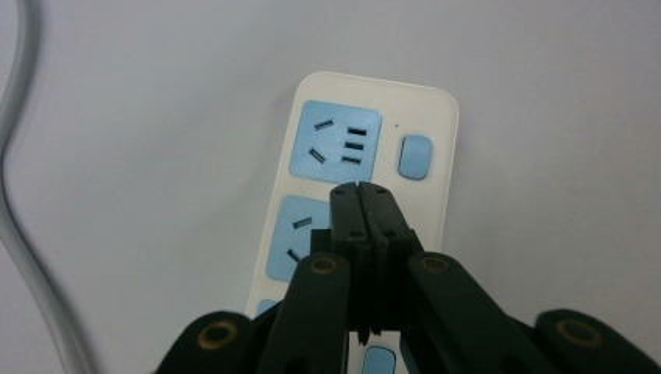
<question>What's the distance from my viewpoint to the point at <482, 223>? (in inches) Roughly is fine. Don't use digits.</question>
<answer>Six inches</answer>
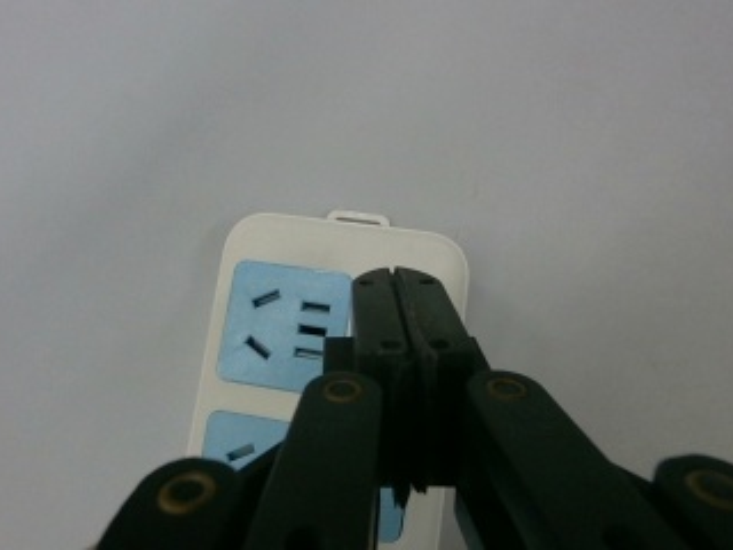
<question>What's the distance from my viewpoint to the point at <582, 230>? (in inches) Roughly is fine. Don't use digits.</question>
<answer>Seven inches</answer>
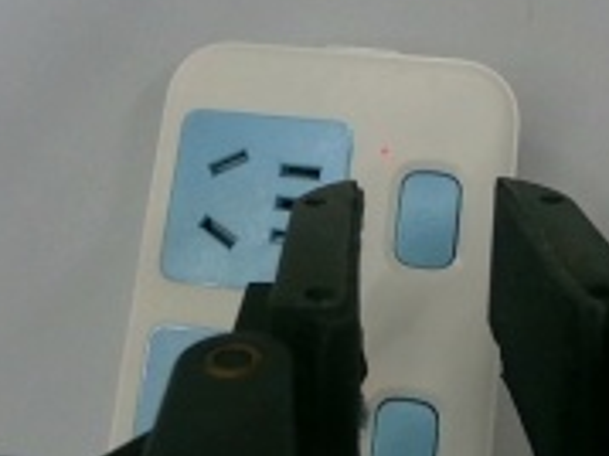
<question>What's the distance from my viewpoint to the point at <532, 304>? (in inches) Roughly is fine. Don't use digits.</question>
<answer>Three inches</answer>
